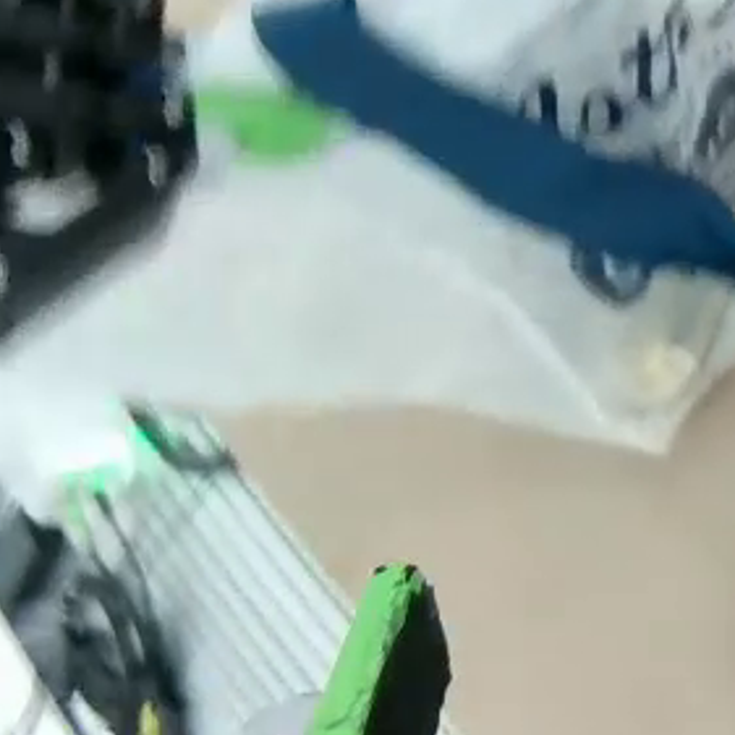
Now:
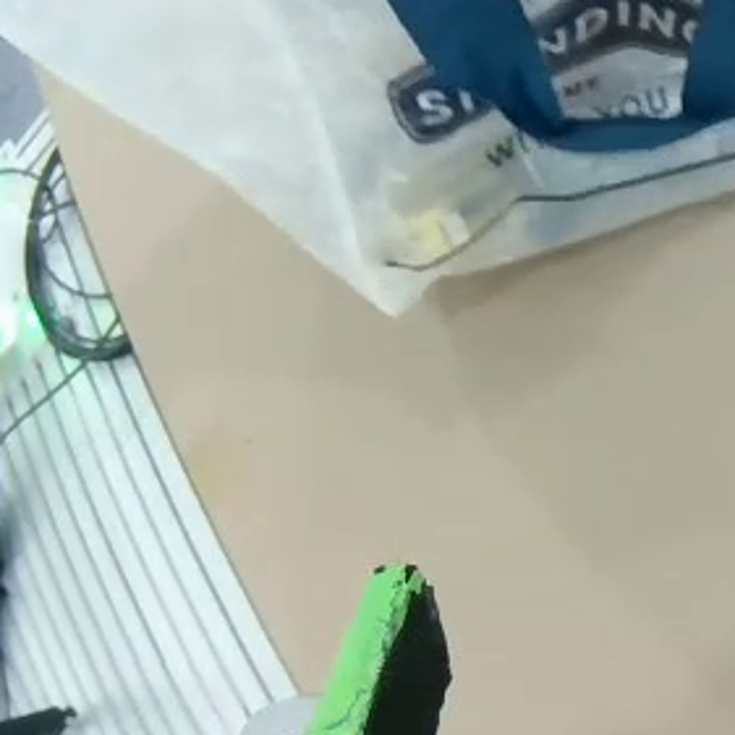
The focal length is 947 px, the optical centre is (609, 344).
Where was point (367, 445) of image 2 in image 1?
[506, 544]
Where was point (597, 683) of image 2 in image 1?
out of view
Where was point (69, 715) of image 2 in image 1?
out of view
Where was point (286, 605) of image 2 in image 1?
[465, 702]
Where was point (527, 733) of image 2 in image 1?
out of view
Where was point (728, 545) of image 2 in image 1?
out of view
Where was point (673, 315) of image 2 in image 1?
out of view
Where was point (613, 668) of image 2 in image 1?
out of view
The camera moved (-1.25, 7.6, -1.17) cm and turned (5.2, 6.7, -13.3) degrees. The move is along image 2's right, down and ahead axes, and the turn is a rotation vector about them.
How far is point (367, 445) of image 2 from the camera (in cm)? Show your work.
Same point in image 1: (506, 544)
Lens distortion: small
Corrected for the turn = (506, 544) rotated by (-5.2, -6.7, 13.3) degrees = (333, 597)
Shift in y = 597 - 445 = 152 px
Pixels from centre = 597 - 344 = 253 px
Depth = (focal length · move down - pixels from centre · move ahead) / shift = (947 · 7.6 - 253 · (-1.17)) / 152 = (7197.2 - (-296.01)) / 152 = 7493.21 / 152 = 49.3 cm
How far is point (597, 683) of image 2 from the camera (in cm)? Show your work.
Same point in image 1: out of view, so can't triangulate
Depth ≈ 43.6 cm
